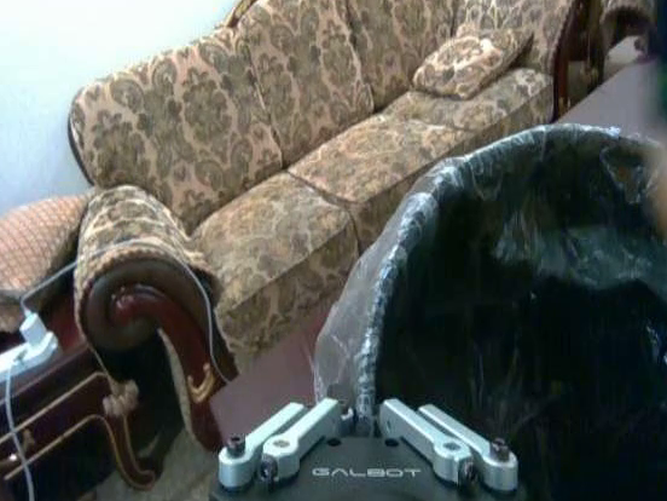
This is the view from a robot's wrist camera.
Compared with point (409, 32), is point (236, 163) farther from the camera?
No
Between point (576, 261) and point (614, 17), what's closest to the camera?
Point (576, 261)
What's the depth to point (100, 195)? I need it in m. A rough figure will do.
Roughly 1.5 meters
